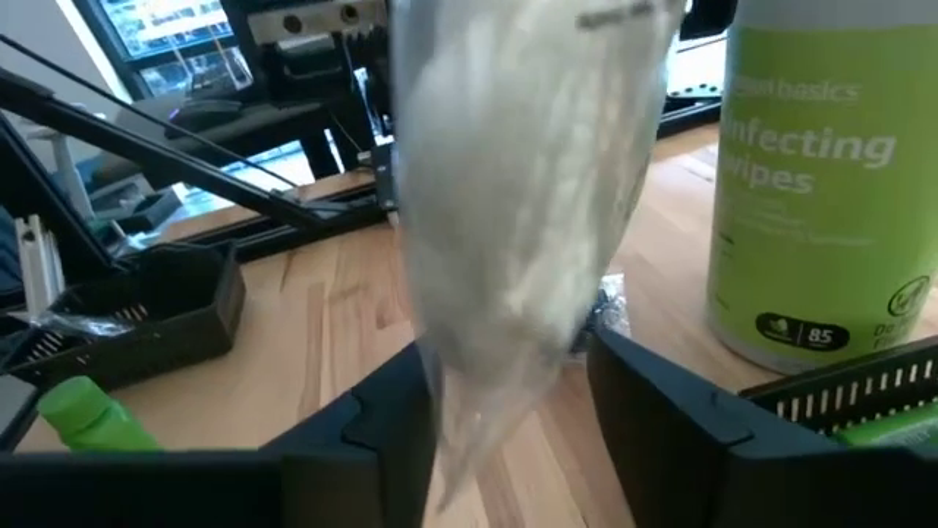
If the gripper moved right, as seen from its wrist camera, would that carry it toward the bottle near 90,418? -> No.
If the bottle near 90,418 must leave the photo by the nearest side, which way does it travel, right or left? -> Left.
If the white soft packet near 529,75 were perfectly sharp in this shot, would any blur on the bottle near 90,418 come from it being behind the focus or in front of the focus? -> Behind the focus.
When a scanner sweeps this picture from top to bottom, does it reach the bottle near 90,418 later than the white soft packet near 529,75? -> Yes.
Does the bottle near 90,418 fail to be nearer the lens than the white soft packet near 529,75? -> Yes.
